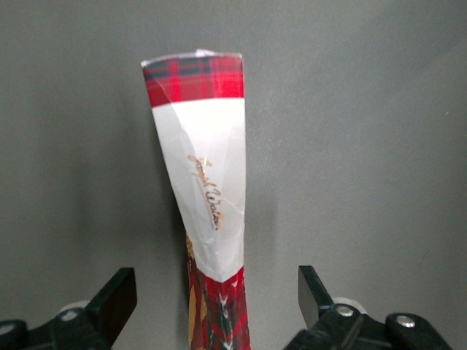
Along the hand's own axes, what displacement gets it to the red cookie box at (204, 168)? 1mm left, then 64mm up, then 38mm back
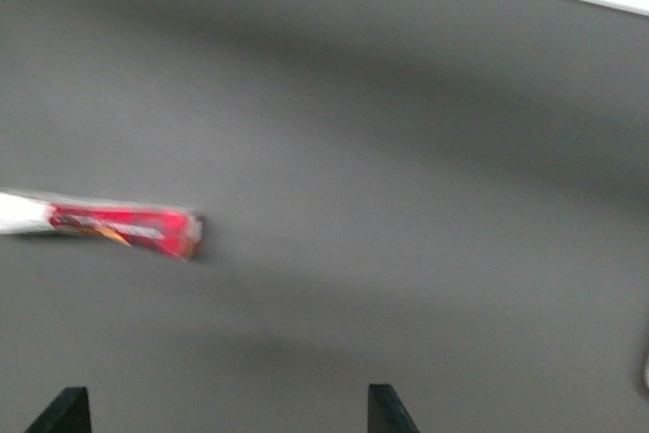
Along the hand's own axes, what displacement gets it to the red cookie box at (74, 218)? 151mm left, then 25mm up, then 267mm forward
